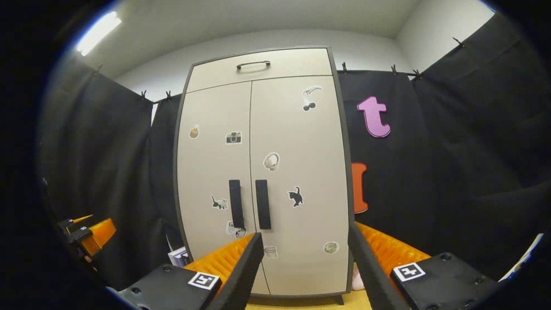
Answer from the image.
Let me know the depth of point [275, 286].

~42.6 cm

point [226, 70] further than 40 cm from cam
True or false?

True

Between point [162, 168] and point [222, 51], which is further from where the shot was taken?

Point [222, 51]

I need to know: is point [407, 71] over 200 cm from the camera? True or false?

False

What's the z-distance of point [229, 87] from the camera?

~54.1 cm

